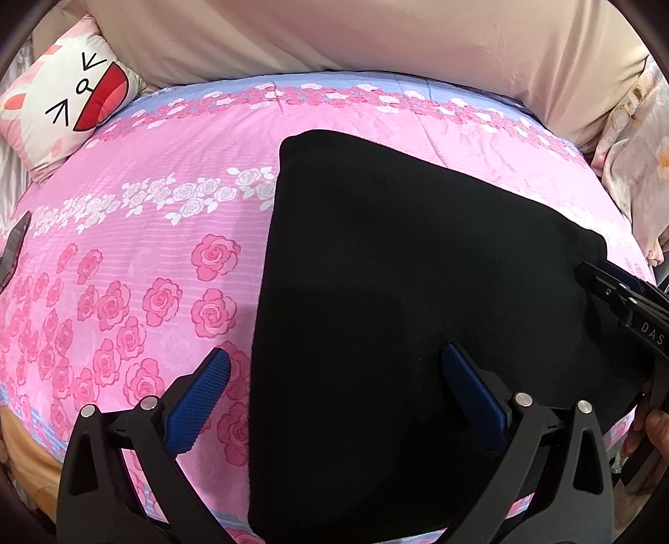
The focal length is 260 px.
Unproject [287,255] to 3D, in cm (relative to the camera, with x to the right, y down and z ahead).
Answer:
(-2.2, -0.8, 12.1)

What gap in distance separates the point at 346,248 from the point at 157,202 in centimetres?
19.7

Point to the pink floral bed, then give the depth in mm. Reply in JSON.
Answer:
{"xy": [138, 259], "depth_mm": 162}

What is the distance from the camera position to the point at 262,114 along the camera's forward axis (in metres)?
0.300

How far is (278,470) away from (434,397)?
70mm

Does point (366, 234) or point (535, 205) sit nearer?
point (366, 234)

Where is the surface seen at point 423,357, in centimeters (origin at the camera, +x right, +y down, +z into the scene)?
(3.9, 3.6, 10.1)

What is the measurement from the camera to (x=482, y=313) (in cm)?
10.9

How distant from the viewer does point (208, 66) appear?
1.239 ft

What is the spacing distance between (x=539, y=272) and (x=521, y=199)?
62mm

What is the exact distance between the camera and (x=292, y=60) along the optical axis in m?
0.393

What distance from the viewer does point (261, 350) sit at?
0.337 feet

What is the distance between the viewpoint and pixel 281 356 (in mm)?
99

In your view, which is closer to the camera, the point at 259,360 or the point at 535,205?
the point at 259,360

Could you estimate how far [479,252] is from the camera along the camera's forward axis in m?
0.124

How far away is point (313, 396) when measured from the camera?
9.2 cm

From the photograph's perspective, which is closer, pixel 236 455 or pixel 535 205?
pixel 236 455

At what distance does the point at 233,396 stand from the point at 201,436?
3.1cm
